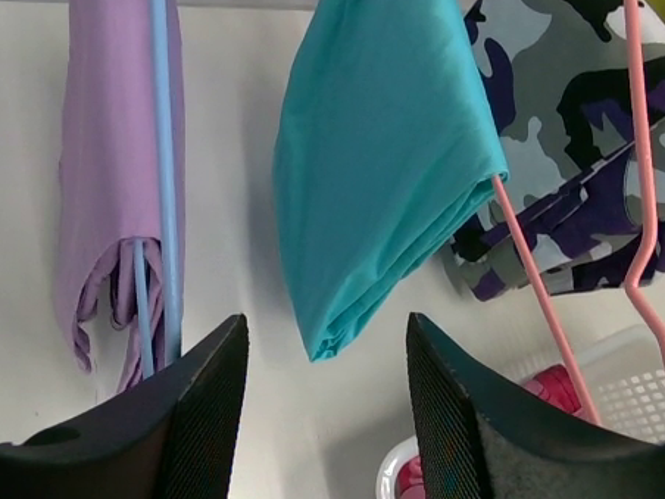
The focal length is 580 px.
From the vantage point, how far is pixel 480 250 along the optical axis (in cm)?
56.0

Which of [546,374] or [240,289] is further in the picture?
[240,289]

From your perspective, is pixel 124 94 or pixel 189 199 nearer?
pixel 124 94

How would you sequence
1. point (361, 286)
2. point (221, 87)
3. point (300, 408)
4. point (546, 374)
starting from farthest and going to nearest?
point (221, 87), point (300, 408), point (546, 374), point (361, 286)

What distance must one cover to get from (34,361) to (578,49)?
0.500 m

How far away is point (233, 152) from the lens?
59.7 cm

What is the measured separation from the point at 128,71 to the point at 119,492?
23.4 cm

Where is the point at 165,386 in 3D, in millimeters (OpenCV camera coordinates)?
(-28, 23, 96)

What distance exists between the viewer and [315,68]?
467mm

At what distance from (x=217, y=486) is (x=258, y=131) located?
54.1cm

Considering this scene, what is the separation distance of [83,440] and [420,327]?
81 mm

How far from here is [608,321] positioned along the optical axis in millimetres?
683

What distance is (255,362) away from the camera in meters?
0.525

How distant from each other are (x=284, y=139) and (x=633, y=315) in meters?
0.492

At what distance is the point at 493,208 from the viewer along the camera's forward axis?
541mm

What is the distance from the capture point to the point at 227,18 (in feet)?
2.159

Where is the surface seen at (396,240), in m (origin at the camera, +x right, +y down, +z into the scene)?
(0.037, -0.005, 0.336)

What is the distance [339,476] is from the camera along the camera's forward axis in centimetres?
51.3

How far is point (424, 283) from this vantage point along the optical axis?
61.7cm

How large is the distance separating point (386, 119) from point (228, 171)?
266mm

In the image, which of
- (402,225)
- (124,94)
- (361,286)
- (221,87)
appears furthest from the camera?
(221,87)

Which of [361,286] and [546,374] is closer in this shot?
[361,286]

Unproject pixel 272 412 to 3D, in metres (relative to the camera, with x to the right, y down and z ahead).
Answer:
(-0.054, 0.147, 0.514)
